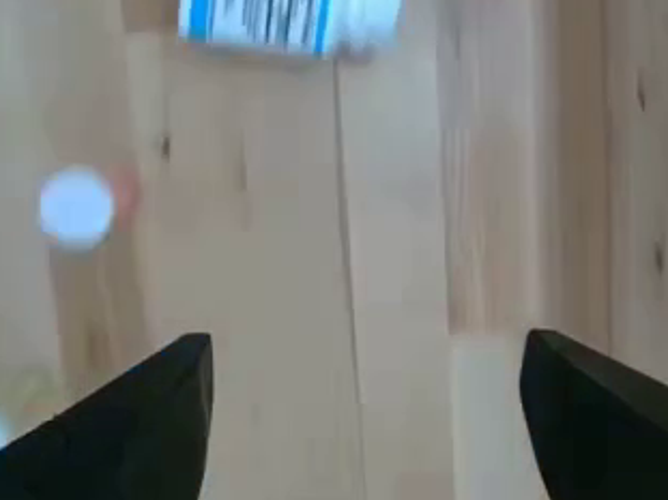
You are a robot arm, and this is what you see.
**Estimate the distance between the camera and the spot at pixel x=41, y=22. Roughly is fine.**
28 cm

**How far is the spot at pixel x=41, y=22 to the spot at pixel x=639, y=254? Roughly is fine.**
29 cm

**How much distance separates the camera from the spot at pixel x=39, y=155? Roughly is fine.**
29 cm

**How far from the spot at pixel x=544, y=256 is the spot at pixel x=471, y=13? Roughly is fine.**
11 cm

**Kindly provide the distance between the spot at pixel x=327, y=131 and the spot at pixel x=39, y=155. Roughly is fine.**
12 cm

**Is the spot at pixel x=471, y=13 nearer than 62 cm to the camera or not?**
Yes

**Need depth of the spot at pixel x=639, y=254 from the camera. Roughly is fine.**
33 cm

